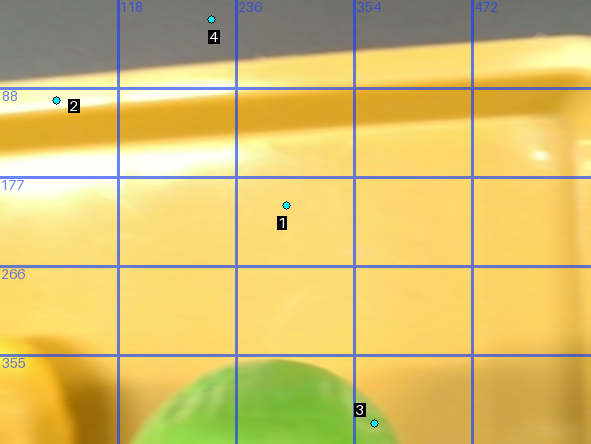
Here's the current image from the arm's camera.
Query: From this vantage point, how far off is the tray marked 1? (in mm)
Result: About 272 millimeters
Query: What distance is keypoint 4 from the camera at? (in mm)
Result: About 279 millimeters
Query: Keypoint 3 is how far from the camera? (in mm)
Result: About 136 millimeters
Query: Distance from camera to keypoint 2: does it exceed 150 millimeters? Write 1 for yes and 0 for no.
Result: 1
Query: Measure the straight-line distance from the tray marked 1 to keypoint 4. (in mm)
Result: About 91 millimeters
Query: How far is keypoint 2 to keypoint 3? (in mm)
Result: About 189 millimeters
